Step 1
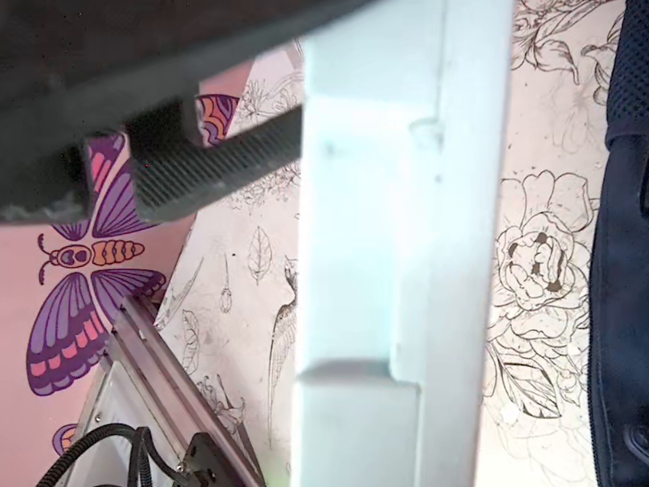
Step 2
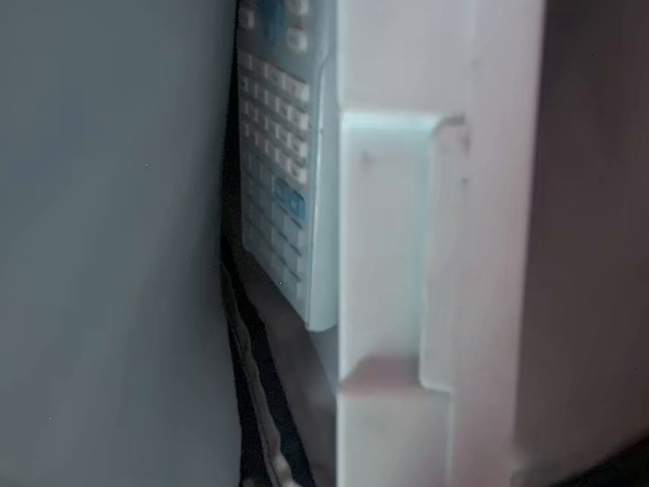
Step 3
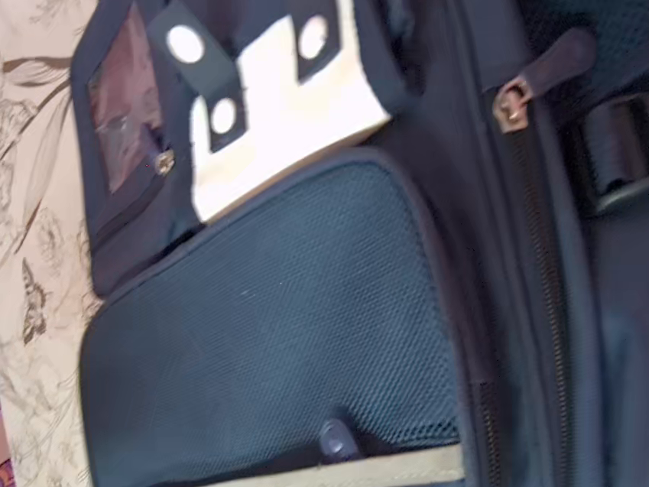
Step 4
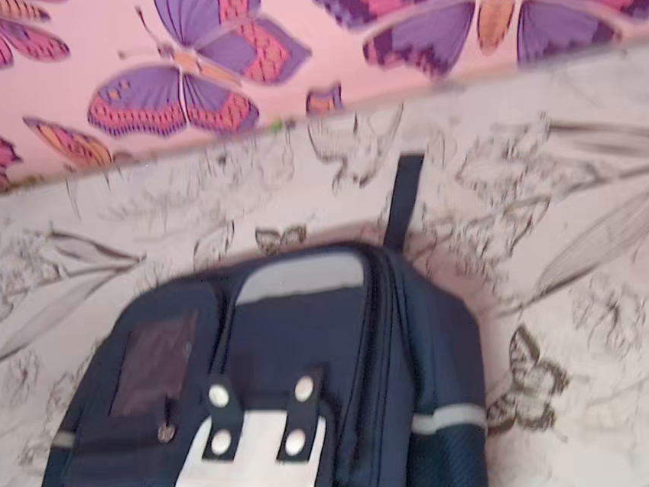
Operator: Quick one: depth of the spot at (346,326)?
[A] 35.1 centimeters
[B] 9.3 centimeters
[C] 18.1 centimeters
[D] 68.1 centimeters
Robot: [A] 35.1 centimeters
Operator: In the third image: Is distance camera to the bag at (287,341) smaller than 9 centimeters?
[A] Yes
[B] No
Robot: [B] No
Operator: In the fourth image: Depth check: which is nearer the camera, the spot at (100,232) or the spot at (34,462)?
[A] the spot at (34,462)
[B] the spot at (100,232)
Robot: [A] the spot at (34,462)
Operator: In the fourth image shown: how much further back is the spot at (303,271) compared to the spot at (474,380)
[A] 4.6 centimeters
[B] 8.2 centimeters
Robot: [B] 8.2 centimeters
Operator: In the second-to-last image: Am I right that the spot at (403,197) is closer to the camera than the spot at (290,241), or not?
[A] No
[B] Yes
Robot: [B] Yes
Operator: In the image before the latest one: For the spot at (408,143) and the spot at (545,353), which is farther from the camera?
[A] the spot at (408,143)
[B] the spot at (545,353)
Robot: [A] the spot at (408,143)
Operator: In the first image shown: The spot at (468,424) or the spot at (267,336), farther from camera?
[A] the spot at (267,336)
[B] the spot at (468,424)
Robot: [A] the spot at (267,336)
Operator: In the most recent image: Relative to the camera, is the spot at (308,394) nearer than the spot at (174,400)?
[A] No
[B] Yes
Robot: [B] Yes
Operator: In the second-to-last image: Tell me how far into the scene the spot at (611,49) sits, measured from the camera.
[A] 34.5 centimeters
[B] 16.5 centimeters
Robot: [B] 16.5 centimeters
